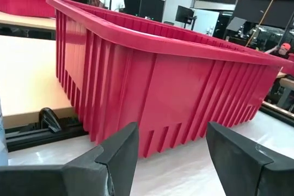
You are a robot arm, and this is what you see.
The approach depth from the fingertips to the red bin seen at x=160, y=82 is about 12.6 centimetres.
